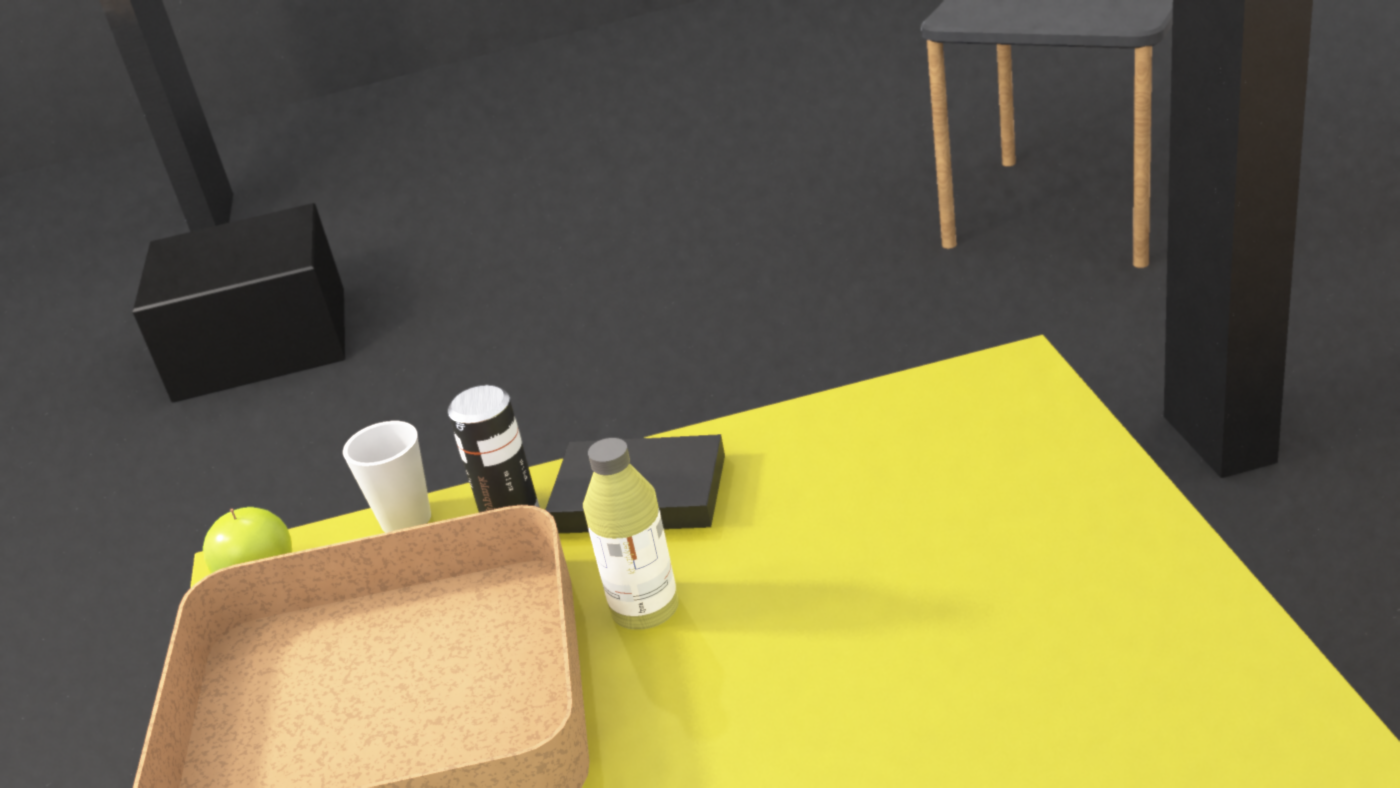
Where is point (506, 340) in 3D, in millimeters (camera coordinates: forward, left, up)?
(2852, 384, 106)

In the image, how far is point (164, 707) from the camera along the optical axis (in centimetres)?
108.2

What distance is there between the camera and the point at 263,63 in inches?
163.51

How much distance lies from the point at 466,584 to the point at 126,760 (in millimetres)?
1065

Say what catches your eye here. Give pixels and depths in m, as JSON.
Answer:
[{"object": "bottle", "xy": [628, 539], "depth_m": 1.097}, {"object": "cup", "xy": [391, 477], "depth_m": 1.260}]

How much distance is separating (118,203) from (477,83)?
40.62 inches

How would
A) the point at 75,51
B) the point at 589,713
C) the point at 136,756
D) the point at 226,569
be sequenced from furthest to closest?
the point at 75,51 → the point at 136,756 → the point at 226,569 → the point at 589,713

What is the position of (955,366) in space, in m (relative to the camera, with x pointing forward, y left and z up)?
(1.391, -0.247, 0.027)

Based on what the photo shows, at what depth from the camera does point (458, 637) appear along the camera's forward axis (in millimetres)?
1170

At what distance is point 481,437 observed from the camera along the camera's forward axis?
3.965 ft

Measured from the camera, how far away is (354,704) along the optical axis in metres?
1.123

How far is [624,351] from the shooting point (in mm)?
2745

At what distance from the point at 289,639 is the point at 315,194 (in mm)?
2607

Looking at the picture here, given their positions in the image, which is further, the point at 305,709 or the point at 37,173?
the point at 37,173

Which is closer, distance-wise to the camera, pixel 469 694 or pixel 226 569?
pixel 469 694

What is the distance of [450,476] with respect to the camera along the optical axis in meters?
2.486

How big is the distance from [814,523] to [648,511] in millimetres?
188

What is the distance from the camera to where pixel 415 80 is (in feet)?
13.884
